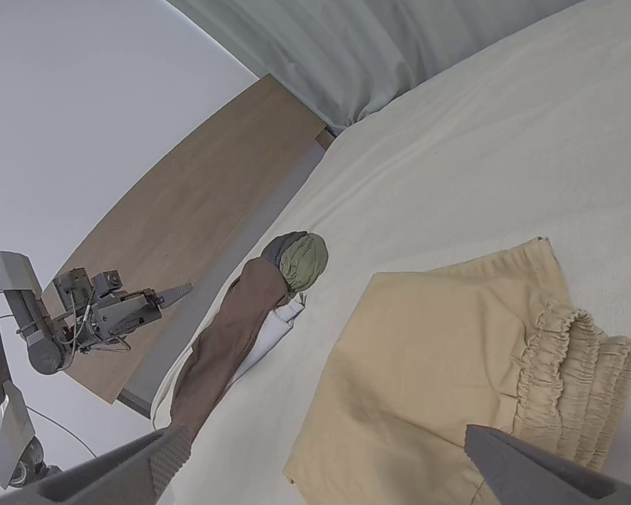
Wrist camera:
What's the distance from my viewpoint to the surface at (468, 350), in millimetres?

202 millimetres

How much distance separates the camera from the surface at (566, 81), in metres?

0.357 metres

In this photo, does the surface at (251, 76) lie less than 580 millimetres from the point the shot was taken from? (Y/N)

N

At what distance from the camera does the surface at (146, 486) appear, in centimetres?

6.0 centimetres

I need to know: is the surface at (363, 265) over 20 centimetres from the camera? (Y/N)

Y

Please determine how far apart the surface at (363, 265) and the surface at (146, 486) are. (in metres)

0.415 metres

